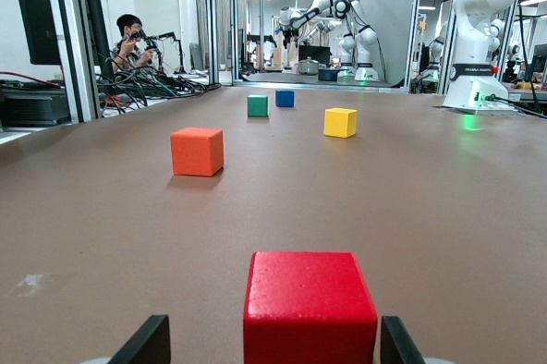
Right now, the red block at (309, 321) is 1.7 in from the gripper tips.
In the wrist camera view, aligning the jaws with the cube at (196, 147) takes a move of 4.3 in to the left and 3.5 in up.
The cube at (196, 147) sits 16.4 in from the camera.
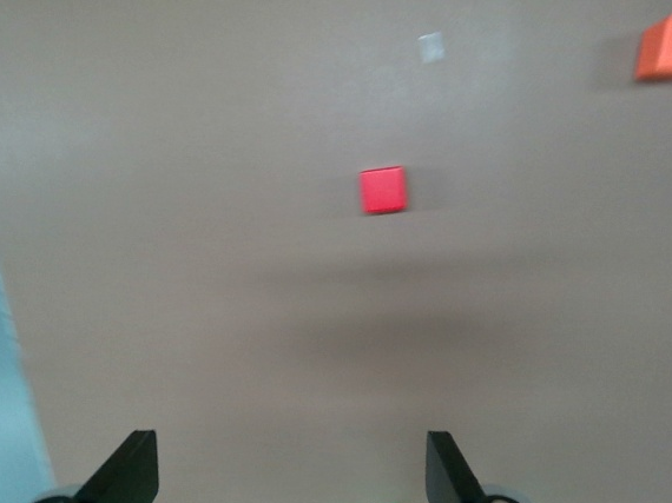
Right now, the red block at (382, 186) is 16.0 in from the gripper tips.
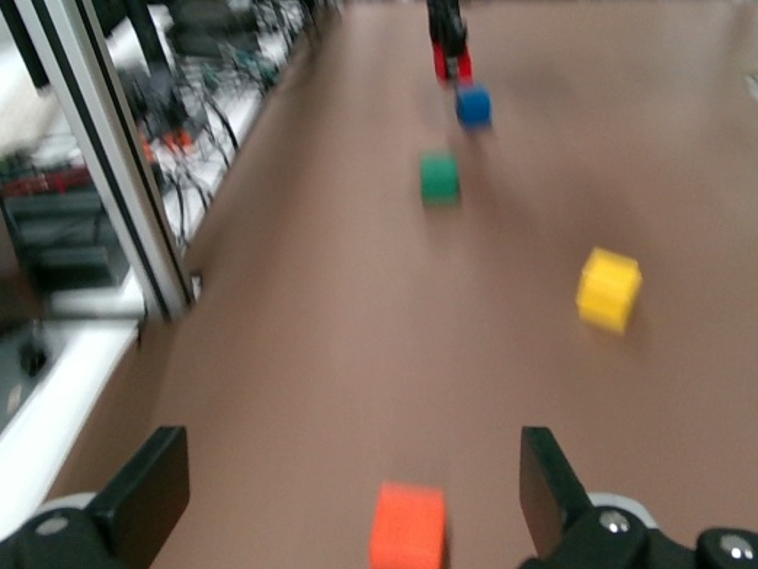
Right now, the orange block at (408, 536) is 11.1 in from the gripper tips.
